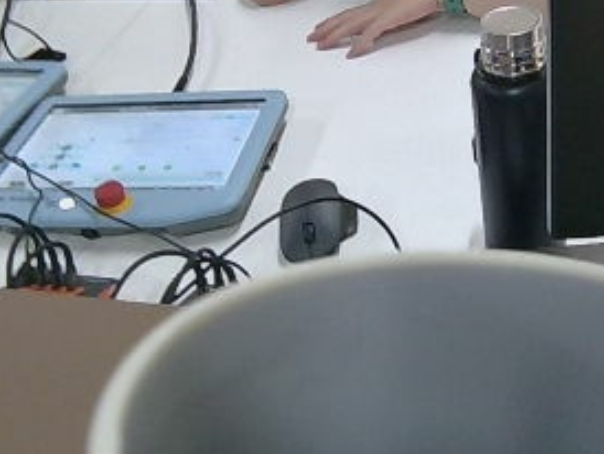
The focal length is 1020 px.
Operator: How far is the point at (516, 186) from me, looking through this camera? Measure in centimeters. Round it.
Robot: Close to 82 cm.
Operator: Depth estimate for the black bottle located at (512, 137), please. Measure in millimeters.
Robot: It's roughly 791 mm from the lens.
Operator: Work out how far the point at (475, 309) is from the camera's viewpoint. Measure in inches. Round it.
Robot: Roughly 6 in.
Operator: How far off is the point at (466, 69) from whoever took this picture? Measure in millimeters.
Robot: It's 1149 mm away.
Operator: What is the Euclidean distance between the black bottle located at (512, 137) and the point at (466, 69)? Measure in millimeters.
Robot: About 375 mm, straight-line.
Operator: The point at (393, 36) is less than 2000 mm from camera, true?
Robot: yes
